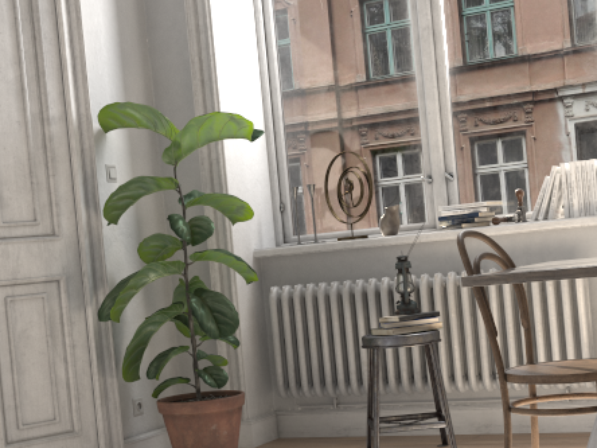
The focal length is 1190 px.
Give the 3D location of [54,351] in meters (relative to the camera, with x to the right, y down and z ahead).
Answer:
(-1.05, 0.55, 5.08)

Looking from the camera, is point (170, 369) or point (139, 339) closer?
point (139, 339)

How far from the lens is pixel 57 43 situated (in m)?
5.21

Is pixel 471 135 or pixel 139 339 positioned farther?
pixel 471 135

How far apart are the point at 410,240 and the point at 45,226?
5.45 ft

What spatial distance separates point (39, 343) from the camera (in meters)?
5.04

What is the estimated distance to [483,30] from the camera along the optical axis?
568 centimetres

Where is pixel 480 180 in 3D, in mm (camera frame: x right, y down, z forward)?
(860, -201, 5690)

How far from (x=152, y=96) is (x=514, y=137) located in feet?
5.73

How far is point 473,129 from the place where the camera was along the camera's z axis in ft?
18.7

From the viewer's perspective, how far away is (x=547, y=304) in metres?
5.14

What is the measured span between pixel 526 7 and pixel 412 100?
2.23ft

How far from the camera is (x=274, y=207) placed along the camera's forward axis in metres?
6.10

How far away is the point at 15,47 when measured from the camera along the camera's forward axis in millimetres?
5091

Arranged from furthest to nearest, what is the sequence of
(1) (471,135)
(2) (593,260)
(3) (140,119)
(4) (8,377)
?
(1) (471,135), (3) (140,119), (4) (8,377), (2) (593,260)

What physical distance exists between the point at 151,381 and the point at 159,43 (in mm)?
1635

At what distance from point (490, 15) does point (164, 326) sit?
6.97 ft

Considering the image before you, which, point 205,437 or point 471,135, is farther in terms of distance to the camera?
point 471,135

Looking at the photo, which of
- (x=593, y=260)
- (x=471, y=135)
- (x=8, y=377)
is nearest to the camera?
(x=593, y=260)

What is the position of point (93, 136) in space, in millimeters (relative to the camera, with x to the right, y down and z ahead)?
(-905, -384, 5268)

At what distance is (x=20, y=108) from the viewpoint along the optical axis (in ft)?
16.7

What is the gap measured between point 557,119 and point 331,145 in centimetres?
113

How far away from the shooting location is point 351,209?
597 cm
